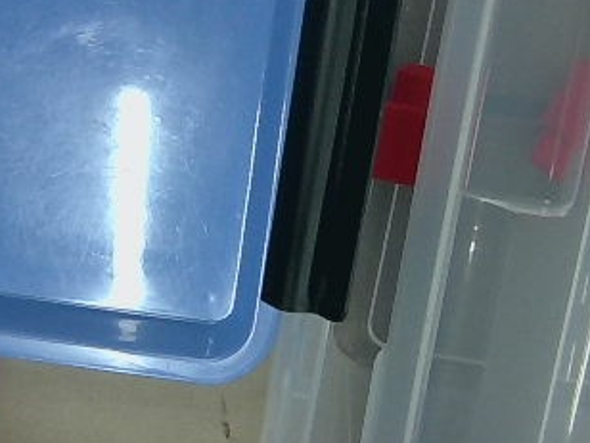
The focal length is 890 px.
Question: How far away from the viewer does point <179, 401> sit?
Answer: 0.486 meters

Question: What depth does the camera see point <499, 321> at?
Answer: 0.471 meters

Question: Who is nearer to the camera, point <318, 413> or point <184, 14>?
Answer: point <318, 413>

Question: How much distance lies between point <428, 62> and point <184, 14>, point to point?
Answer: 0.125 meters

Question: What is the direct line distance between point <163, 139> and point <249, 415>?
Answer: 0.157 meters

